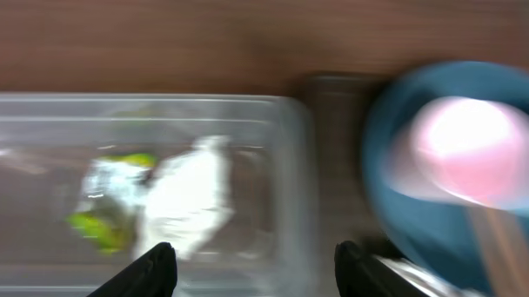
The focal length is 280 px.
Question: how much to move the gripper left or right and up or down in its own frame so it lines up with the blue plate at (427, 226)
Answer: right 168 millimeters / down 105 millimeters

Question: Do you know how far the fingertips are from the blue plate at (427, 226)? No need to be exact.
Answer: 243 millimeters

